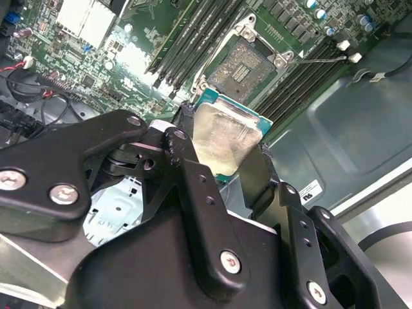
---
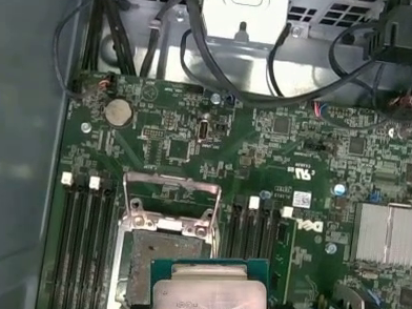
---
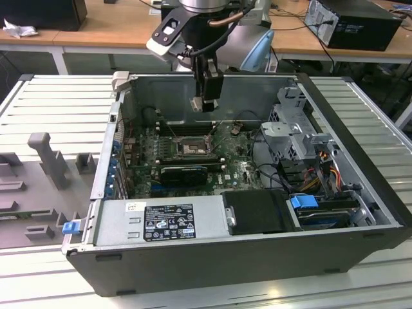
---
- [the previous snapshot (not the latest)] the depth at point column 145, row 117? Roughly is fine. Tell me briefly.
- Maybe 0.32 m.
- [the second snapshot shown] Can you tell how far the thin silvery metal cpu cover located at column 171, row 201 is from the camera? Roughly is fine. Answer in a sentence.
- It's 0.31 m away.
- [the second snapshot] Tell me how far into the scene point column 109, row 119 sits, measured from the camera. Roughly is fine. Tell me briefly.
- Approximately 0.31 m.
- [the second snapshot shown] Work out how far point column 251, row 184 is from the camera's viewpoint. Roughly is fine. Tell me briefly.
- Somewhere near 0.31 m.
